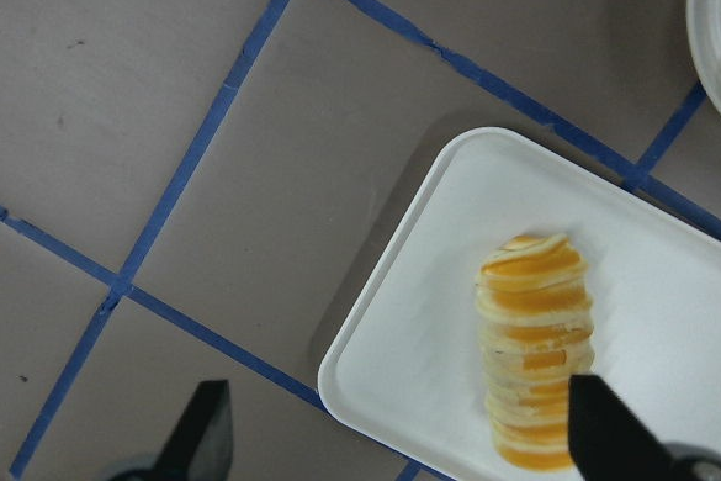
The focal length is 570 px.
To be in line with the plate at (402, 366), the fingertips should slide 2.0 cm right.
For the fingertips to be even with the plate at (402, 366), the arm must advance 21.1 cm.
